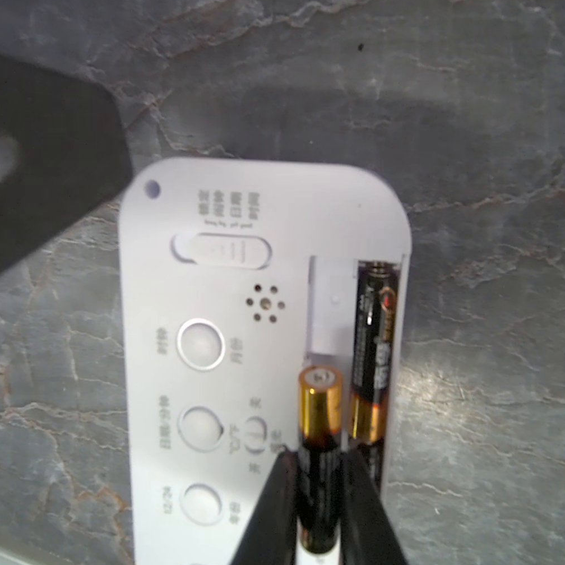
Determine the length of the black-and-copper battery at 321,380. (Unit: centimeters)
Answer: About 4.2 cm
